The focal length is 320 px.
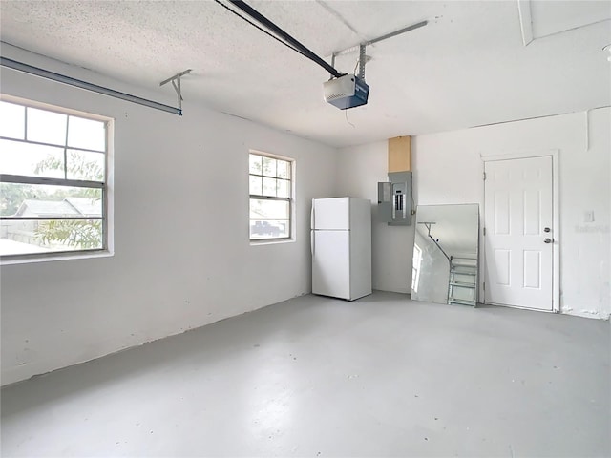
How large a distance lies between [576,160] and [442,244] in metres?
1.98

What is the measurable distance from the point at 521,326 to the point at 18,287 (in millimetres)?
4979

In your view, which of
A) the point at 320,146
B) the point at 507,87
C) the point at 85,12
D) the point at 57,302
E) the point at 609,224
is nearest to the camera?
the point at 85,12

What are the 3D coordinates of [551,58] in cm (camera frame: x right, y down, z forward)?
(210, -145, 271)

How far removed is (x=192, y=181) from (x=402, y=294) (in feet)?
12.5

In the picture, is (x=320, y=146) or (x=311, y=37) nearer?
(x=311, y=37)

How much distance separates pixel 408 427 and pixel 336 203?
3498 mm

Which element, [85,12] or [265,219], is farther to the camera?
[265,219]

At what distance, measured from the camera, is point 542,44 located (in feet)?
8.13

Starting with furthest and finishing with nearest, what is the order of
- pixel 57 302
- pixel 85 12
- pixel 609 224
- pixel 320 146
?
pixel 320 146
pixel 609 224
pixel 57 302
pixel 85 12

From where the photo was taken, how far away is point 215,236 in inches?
156

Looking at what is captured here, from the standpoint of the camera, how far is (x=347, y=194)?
6.08m

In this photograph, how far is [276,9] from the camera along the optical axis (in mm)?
2041

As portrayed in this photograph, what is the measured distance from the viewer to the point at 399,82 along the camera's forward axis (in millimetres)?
3172

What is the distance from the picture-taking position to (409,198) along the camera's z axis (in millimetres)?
5324

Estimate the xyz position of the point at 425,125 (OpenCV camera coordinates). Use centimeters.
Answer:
(178, -154, 471)

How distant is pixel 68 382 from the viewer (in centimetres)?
250

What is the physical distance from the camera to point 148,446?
5.81 ft

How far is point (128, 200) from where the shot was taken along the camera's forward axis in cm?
314

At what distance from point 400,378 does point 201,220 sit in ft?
8.87

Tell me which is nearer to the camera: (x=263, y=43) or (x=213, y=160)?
(x=263, y=43)

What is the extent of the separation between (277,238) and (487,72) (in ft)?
11.1

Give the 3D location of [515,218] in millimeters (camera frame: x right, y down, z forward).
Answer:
(2992, -157, 4527)
